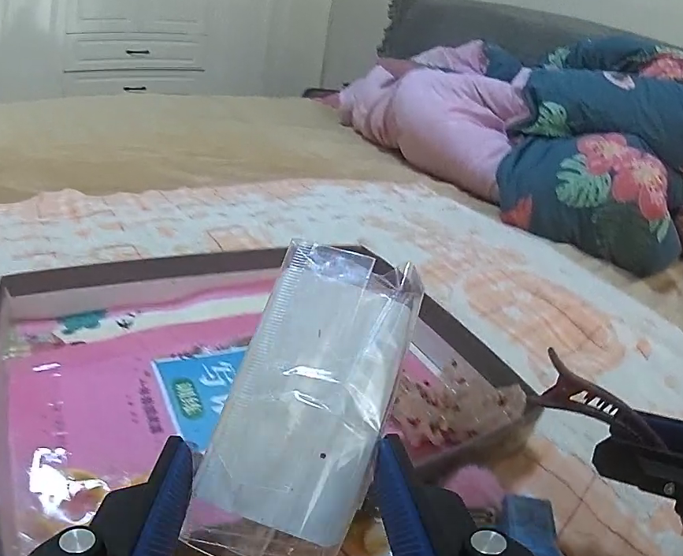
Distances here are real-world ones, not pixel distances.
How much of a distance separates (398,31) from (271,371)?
91.23 inches

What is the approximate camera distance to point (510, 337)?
1.363 feet

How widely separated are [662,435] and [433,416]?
0.124m

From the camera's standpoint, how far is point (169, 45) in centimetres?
231.0

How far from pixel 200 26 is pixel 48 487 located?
8.908 ft

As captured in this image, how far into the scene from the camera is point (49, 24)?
1875 millimetres

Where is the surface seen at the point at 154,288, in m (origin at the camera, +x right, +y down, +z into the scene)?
(-0.139, 0.006, 0.344)

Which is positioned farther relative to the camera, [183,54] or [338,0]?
[338,0]

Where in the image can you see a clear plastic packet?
[303, 398]

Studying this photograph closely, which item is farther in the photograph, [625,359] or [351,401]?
[625,359]

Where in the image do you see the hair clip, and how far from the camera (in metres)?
[587,401], 0.193 metres

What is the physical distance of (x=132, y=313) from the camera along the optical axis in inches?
12.96

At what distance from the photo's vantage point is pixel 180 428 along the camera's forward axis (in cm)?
24.4

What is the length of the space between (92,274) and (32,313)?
5.3 cm

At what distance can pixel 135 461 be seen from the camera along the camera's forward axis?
0.217 m

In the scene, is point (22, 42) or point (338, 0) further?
point (338, 0)

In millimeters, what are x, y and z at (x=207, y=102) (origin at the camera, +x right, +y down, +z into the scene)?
(-414, -576, 1456)

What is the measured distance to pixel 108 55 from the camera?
213.9 centimetres

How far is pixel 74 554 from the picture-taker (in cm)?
5.9
